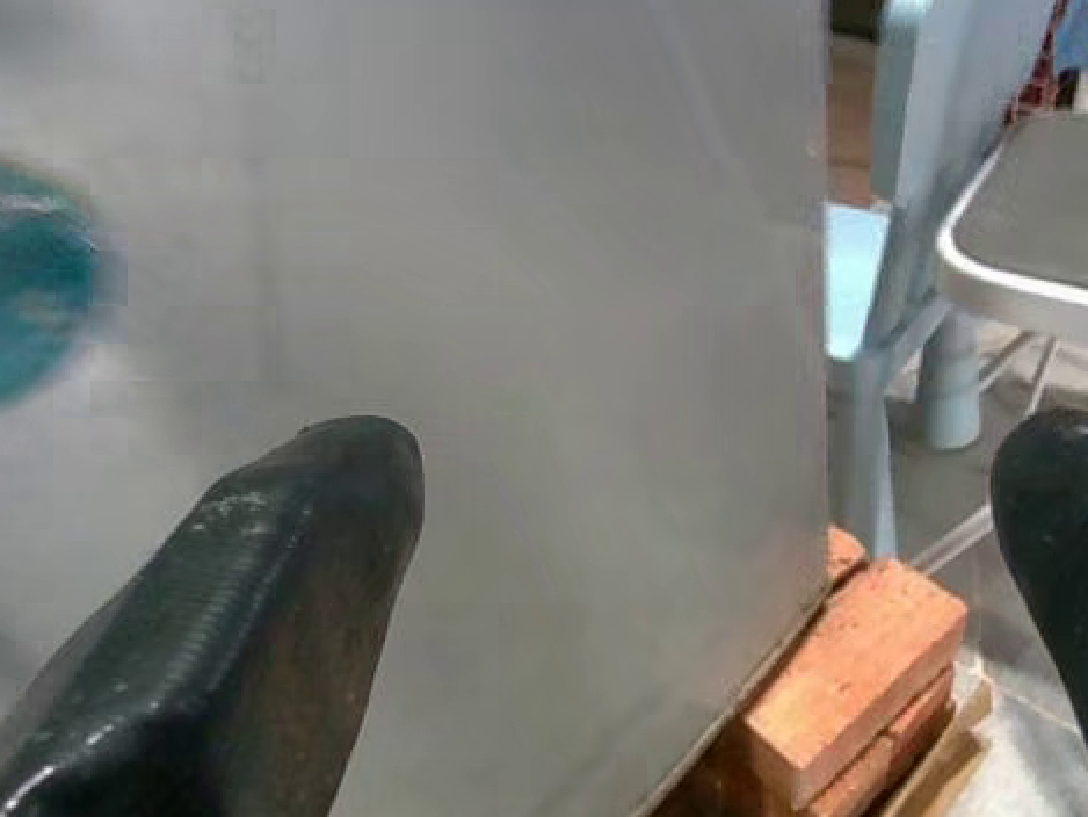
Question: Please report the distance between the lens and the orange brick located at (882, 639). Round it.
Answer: 77 cm

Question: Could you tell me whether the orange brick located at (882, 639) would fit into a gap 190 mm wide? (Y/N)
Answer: Y

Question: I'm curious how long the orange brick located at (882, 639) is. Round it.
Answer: 22 cm

